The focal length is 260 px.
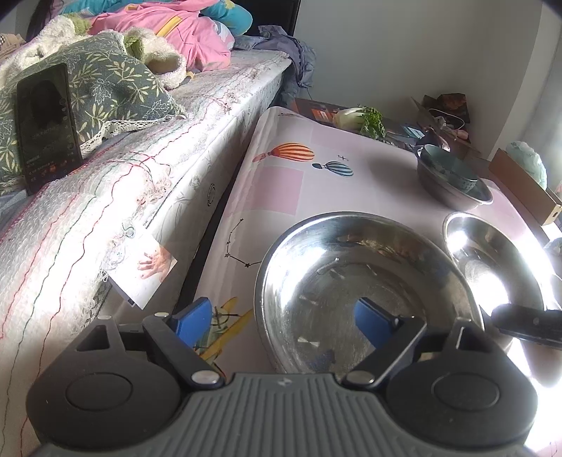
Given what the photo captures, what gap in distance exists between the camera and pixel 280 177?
0.320m

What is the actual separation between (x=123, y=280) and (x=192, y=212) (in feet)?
0.718

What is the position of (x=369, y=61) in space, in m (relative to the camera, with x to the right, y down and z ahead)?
(0.602, -1.253, 1.455)

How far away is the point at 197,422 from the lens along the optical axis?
0.043 m

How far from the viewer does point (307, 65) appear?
4.299 ft

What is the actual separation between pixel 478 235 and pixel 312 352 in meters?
0.294

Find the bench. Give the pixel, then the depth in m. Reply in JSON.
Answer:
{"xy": [278, 190], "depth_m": 0.300}

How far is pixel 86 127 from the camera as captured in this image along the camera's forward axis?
21.7 cm

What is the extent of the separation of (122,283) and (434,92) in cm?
209.8

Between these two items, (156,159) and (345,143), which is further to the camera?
(345,143)

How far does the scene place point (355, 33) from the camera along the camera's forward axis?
134.1 centimetres

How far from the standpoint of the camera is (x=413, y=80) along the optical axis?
1.455 meters

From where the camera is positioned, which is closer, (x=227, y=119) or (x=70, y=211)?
(x=70, y=211)

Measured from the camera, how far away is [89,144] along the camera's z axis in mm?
224

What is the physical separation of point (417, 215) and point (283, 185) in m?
0.186

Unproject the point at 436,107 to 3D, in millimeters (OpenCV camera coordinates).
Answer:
(1084, -940, 1446)

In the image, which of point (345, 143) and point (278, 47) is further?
point (278, 47)

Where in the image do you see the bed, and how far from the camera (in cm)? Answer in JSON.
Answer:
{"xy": [148, 176], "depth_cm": 18.7}

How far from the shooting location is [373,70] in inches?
58.62
